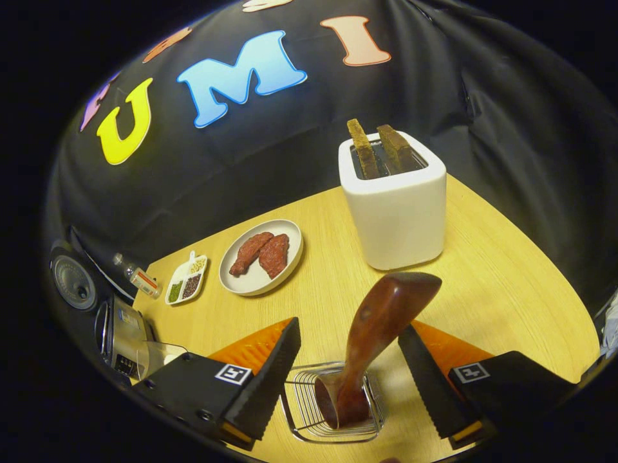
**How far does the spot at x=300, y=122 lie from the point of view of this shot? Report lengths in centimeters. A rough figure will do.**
53 cm

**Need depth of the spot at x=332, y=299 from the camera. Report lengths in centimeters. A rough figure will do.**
29 cm

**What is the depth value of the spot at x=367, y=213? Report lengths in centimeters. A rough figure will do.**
22 cm

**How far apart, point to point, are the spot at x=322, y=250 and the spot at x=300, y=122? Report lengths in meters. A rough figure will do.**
0.43 m

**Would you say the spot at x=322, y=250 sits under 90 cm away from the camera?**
Yes

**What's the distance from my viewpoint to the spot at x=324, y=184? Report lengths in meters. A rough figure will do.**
0.65 m

